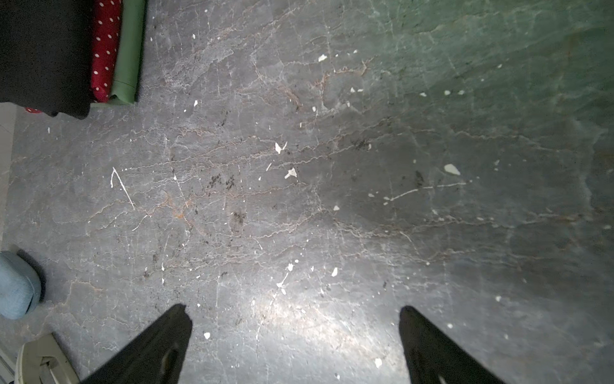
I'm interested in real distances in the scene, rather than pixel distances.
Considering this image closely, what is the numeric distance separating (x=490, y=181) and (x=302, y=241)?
4.98 inches

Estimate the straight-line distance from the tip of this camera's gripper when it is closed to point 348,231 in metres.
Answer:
0.078

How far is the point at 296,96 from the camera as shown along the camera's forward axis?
17.8 centimetres

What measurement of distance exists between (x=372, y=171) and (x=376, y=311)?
0.091 m

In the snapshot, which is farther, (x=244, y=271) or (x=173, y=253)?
(x=173, y=253)

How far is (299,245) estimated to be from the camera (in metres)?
0.173

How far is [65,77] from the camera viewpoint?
0.705 feet

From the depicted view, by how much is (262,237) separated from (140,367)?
12.2 centimetres

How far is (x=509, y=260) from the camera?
0.404 feet

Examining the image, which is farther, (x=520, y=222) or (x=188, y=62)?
(x=188, y=62)

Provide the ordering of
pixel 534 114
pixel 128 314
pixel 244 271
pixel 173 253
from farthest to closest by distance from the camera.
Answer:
pixel 128 314
pixel 173 253
pixel 244 271
pixel 534 114

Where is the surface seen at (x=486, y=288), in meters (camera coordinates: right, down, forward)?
(0.113, 0.053, 0.127)

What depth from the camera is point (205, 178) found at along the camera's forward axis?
21.4 cm

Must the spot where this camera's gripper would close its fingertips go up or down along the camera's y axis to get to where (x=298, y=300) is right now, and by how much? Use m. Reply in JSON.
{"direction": "down", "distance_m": 0.030}

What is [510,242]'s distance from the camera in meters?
0.123

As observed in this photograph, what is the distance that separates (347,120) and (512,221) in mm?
114

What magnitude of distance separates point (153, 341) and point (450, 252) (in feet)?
0.517

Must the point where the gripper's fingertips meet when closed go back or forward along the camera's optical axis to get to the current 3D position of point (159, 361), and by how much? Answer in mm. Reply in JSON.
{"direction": "back", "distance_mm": 20}

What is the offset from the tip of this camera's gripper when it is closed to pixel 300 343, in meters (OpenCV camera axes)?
(0.003, 0.061, 0.075)

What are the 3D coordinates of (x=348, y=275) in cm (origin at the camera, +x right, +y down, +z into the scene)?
(3.9, 5.7, 15.7)

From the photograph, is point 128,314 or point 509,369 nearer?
point 509,369

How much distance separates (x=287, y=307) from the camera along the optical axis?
17.5 centimetres

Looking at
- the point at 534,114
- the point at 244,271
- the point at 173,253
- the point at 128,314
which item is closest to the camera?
the point at 534,114

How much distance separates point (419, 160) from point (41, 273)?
54.8 centimetres

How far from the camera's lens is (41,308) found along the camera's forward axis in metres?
0.341

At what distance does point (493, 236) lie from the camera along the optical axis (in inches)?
4.97

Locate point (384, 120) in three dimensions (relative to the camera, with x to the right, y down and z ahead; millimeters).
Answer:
(62, -47, 152)
